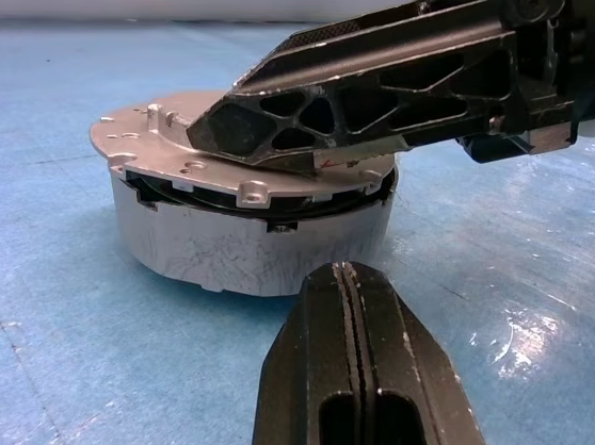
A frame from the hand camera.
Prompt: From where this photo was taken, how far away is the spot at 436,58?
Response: 3.3 inches

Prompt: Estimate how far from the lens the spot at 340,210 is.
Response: 4.5 inches

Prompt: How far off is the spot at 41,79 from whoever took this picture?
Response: 11.4 inches

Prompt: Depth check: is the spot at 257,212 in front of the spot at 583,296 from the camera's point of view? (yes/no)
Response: yes

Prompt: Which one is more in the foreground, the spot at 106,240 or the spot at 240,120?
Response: the spot at 240,120

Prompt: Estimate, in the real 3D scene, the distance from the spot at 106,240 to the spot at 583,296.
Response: 6.9 inches

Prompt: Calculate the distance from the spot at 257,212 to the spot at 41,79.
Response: 10.4 inches

